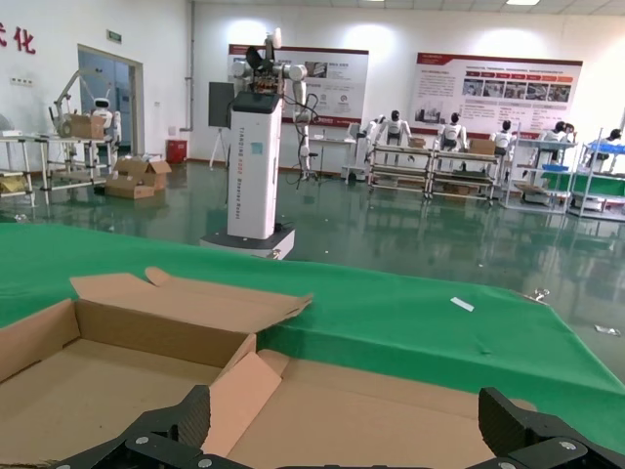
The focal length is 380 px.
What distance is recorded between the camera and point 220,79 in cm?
665.8

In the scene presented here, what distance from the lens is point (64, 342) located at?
0.47 m

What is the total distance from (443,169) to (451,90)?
1340 mm

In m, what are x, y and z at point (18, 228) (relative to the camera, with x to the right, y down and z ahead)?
(-0.702, -0.020, 0.895)

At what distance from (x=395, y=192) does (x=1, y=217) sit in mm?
4905

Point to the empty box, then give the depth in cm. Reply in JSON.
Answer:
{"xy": [107, 342], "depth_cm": 48.8}

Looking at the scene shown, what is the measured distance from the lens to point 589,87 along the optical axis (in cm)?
576.5

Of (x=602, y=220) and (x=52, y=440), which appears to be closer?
(x=52, y=440)

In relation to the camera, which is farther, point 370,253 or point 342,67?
point 342,67

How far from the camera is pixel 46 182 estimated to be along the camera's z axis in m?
4.42

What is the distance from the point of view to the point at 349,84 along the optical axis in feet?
20.77

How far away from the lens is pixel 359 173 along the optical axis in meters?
6.45

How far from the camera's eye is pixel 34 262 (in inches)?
28.16

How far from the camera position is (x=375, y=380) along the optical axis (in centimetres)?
45.9

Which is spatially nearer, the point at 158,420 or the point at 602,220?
the point at 158,420

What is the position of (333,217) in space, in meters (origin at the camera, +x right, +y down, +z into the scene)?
(0.219, -0.226, 4.467)

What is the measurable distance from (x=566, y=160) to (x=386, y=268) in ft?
13.74

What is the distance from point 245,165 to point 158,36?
5.05 meters
